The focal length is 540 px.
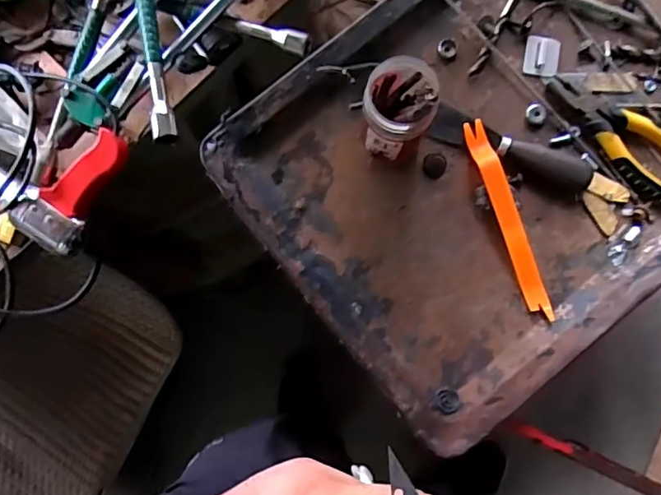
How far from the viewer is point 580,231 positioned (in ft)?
1.724

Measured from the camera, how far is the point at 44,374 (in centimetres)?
100.2

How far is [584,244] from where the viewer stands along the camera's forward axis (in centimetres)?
52.3

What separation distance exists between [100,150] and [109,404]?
588mm

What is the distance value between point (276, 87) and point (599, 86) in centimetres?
32.3

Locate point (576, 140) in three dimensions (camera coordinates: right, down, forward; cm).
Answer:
(24.2, -10.6, 53.0)

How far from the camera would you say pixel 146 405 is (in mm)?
977

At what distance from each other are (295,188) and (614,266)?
1.025 feet

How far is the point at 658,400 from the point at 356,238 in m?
1.016

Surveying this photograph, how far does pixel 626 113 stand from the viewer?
524mm

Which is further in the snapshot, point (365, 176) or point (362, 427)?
point (362, 427)

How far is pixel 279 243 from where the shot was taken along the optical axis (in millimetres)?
514

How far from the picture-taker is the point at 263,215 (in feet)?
1.694

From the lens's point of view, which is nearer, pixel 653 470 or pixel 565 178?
pixel 565 178

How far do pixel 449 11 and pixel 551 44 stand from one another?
109 millimetres

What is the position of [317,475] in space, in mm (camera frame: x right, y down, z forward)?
(-5, 86, 203)

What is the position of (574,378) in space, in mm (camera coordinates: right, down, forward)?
(544, 293, 1203)

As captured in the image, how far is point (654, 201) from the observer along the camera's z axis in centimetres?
51.5

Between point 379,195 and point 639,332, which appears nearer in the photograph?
point 379,195

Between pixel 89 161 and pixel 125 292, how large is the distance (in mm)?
392

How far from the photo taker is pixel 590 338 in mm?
488
